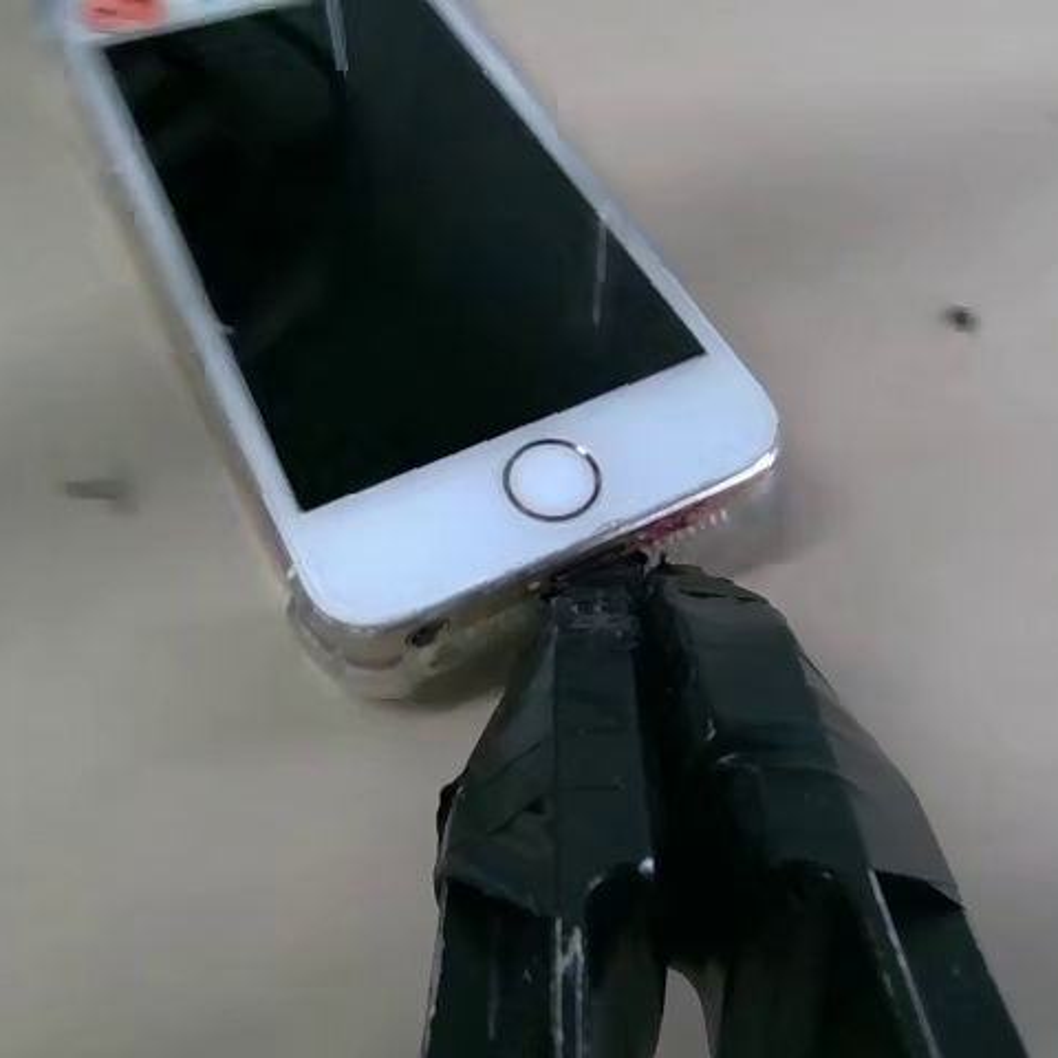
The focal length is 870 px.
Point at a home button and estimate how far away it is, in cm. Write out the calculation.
Position in the image: (549, 474)
Edge pixels: (505, 480), (600, 480)
Apparent size = 600 - 505 = 95 px
Actual size ~ 1.0 cm
Distance from the camera = focal length * actual size / apparent size = 870 * 1.0 / 95 = 9.2 cm
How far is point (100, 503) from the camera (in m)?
0.11
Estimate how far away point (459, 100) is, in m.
0.12
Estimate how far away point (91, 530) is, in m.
0.10
